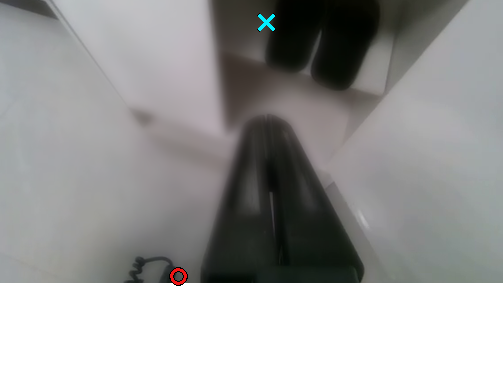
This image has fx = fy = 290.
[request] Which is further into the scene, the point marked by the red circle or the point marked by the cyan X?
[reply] The point marked by the red circle
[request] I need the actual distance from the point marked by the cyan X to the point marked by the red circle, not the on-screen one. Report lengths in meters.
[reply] 0.706 metres
